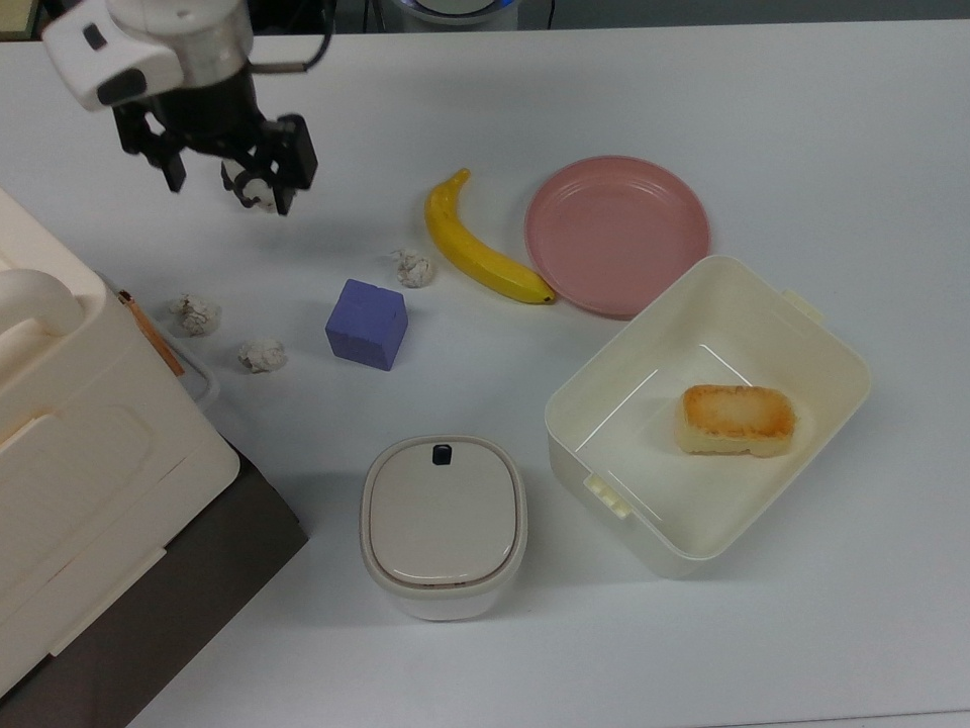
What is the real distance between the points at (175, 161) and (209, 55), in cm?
18.8
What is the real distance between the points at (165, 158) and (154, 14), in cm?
19.2
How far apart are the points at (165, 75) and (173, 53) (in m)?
0.019
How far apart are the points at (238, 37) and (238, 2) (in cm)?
2.5
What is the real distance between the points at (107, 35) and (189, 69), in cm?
5.1
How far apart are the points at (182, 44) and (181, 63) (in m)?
0.016
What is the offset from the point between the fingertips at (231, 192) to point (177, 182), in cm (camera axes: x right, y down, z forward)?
-4.3, -0.7, -1.0
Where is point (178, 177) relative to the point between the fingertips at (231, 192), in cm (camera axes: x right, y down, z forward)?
-4.3, -1.1, -0.9
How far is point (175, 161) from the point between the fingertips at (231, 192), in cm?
5.1
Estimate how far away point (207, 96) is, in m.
0.627
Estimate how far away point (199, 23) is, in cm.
56.7
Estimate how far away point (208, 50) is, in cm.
58.8
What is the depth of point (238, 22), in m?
0.596
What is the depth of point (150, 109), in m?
0.691
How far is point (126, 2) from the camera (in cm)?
55.1
